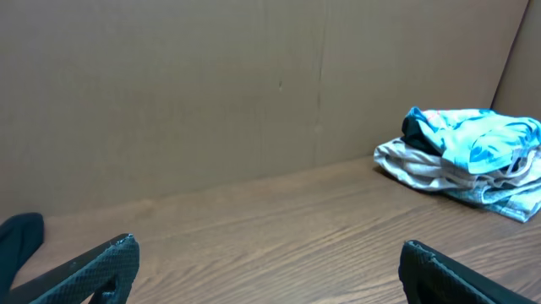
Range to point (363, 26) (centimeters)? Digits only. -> 62.3
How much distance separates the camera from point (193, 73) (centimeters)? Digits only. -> 53.9
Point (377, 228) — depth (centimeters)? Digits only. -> 48.1
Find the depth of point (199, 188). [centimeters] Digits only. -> 64.6
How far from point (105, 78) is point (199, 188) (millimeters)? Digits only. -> 297
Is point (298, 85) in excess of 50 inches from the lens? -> no
